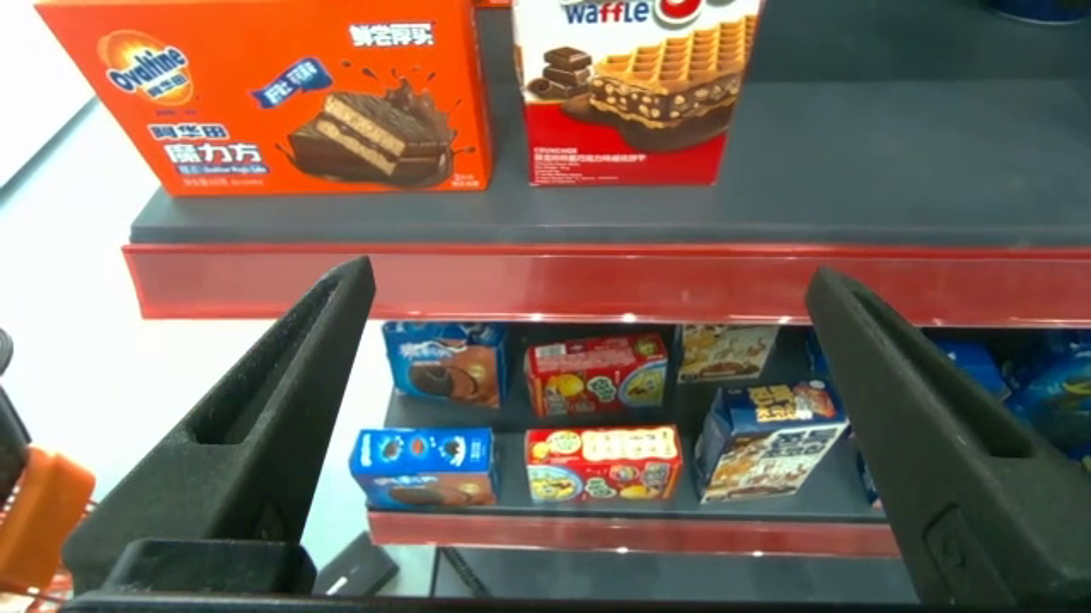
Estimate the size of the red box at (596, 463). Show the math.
True size: about 14.1 cm
Edge pixels: (527, 465), (681, 462)
Size in the image = sqrt((681 - 527)^2 + (465 - 462)^2) = 154 px
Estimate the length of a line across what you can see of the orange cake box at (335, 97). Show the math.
True size: about 17.3 cm
Edge pixels: (101, 97), (484, 97)
Size in the image = 484 - 101 = 383 px
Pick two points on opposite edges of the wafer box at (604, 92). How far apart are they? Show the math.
True size: about 9.3 cm
Edge pixels: (522, 92), (738, 92)
Size in the image = 738 - 522 = 216 px
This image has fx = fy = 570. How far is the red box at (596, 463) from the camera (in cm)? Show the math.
Depth = focal length * true size / size in the image = 570 * 14.1 / 154 = 52.2 cm
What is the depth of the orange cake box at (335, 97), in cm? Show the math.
Depth = focal length * true size / size in the image = 570 * 17.3 / 383 = 25.7 cm
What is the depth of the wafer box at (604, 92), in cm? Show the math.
Depth = focal length * true size / size in the image = 570 * 9.3 / 216 = 24.5 cm
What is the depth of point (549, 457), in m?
0.530
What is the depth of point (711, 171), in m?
0.280
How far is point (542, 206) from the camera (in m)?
0.278
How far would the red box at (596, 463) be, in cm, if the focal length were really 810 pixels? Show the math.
Depth = focal length * true size / size in the image = 810 * 14.1 / 154 = 74.2 cm
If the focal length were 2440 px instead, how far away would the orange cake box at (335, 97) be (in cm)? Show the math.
Depth = focal length * true size / size in the image = 2440 * 17.3 / 383 = 110.2 cm
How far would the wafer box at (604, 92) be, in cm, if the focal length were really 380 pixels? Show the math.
Depth = focal length * true size / size in the image = 380 * 9.3 / 216 = 16.4 cm
